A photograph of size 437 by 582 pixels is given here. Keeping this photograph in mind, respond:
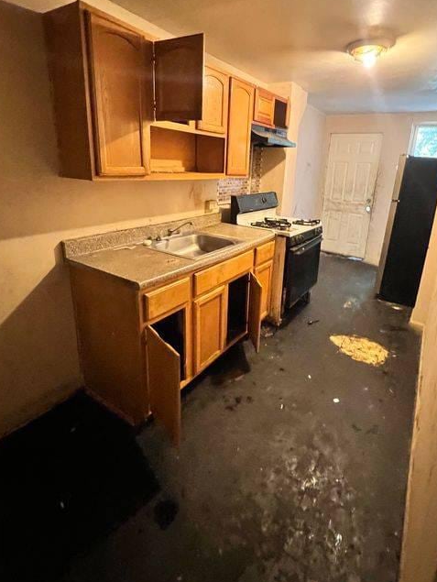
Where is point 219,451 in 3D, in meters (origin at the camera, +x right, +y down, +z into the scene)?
(0.02, 0.85, 1.77)

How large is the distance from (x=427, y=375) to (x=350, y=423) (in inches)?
21.8

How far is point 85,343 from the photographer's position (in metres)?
2.03

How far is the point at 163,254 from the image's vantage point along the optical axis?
6.49 ft

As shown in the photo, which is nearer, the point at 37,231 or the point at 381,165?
the point at 37,231

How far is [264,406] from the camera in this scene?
2054 millimetres

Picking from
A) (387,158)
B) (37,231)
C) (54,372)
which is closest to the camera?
(37,231)

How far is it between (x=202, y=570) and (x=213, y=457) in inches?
18.3

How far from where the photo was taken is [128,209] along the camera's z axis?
82.0 inches

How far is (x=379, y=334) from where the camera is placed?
9.30 ft

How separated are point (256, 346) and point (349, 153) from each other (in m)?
3.82

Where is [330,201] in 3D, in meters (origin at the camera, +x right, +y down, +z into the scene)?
(1.94, -1.57, 4.94)

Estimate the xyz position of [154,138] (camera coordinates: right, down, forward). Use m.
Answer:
(-0.46, -1.12, 2.11)

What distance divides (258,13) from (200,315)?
188 cm

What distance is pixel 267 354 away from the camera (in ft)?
8.44

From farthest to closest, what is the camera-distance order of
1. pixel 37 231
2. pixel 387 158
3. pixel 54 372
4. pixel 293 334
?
1. pixel 387 158
2. pixel 293 334
3. pixel 54 372
4. pixel 37 231

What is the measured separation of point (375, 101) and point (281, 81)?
1.48 metres

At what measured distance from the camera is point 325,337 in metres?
2.78

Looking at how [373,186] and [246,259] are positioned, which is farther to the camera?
[373,186]

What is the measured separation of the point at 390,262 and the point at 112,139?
3.17 m

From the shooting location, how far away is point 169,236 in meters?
2.34

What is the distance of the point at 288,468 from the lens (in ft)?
5.48

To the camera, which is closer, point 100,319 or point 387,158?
point 100,319
